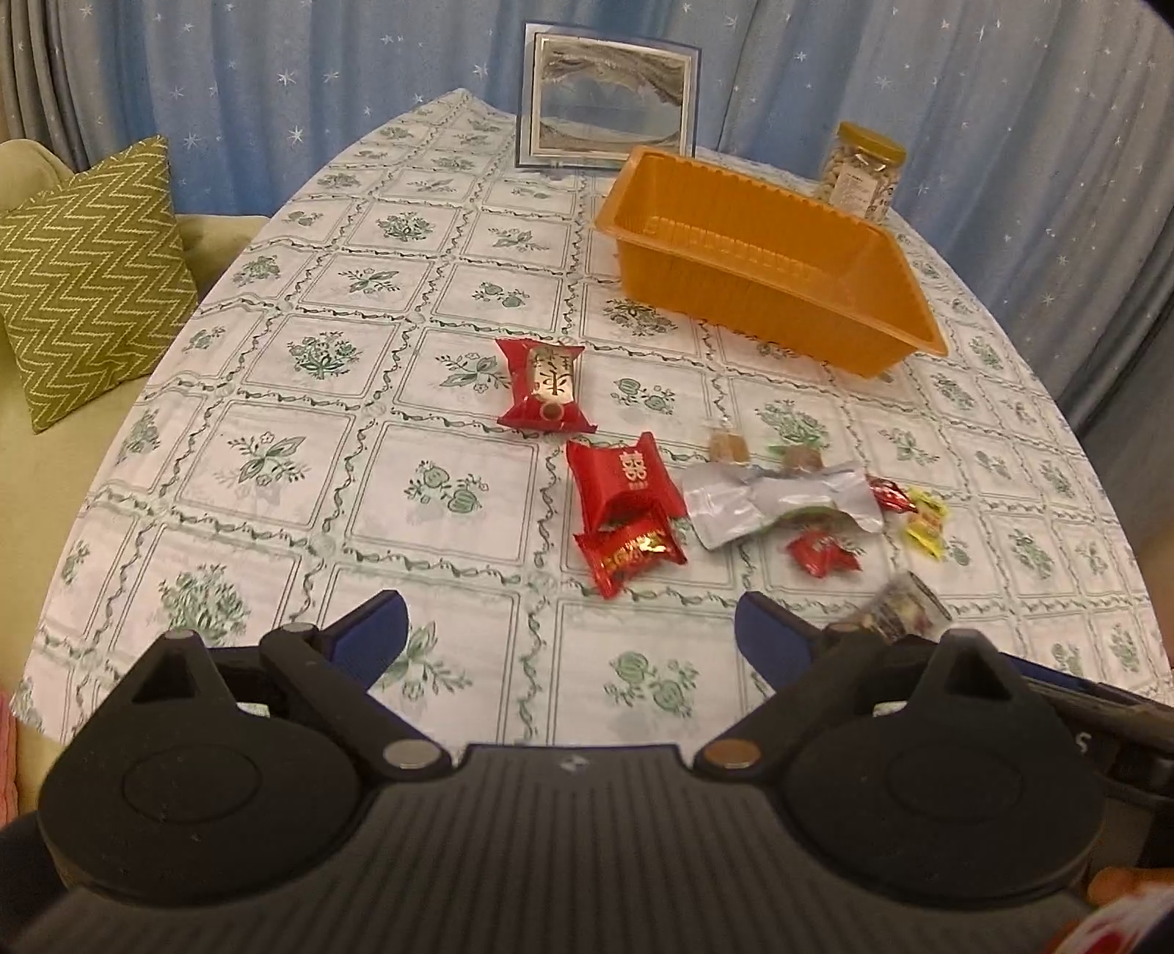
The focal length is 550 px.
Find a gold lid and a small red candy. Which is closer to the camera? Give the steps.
Gold lid: pixel (882, 147), depth ≈ 49.8 cm
Small red candy: pixel (544, 402), depth ≈ 28.0 cm
Depths: 28.0 < 49.8
Closer: small red candy
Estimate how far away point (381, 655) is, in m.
0.120
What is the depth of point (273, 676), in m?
0.080
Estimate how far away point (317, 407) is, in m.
0.281
